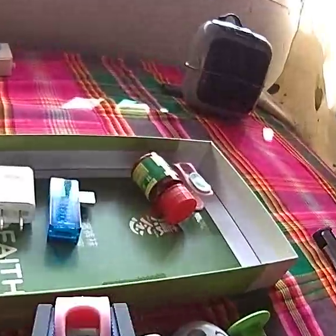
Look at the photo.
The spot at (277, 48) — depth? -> roughly 28.0 in
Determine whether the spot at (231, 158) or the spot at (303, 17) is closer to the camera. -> the spot at (231, 158)
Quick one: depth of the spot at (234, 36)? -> roughly 18.2 in
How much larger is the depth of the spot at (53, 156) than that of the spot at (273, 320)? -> roughly 1.5 in
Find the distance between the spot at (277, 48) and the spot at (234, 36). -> roughly 11.7 in
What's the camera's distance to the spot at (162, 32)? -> roughly 25.1 in
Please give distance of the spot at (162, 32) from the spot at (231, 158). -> roughly 13.0 in
